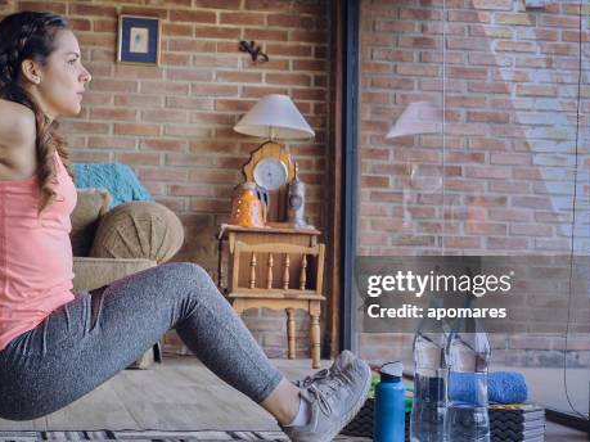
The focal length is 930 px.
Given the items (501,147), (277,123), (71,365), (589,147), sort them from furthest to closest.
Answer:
1. (277,123)
2. (501,147)
3. (589,147)
4. (71,365)

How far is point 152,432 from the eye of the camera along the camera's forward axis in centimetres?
214

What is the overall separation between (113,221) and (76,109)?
222cm

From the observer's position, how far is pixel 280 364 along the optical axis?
4.23 meters

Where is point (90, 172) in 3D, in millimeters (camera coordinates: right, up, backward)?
(-1005, 237, -4537)

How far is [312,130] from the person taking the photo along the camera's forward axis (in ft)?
15.6

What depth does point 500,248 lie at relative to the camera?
9.76 ft

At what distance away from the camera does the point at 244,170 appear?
184 inches

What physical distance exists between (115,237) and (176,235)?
0.25 metres

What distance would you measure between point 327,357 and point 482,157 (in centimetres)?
189

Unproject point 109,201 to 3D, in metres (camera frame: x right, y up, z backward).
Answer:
(-0.85, 0.09, -4.24)

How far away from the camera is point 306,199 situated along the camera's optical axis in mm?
4822

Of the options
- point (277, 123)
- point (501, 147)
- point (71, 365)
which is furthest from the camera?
point (277, 123)

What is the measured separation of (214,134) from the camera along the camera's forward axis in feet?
15.8

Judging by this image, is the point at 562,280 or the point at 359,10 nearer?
the point at 562,280

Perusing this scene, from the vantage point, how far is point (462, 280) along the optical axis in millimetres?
3226

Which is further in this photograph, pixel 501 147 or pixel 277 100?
pixel 277 100

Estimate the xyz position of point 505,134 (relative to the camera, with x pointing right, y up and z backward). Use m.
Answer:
(0.66, 0.27, -2.90)

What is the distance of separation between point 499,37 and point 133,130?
2308 millimetres

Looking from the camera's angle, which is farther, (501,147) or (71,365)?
(501,147)

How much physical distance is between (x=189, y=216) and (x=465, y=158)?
1.92 meters

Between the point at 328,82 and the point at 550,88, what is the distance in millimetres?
2365

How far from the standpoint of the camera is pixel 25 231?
152 centimetres
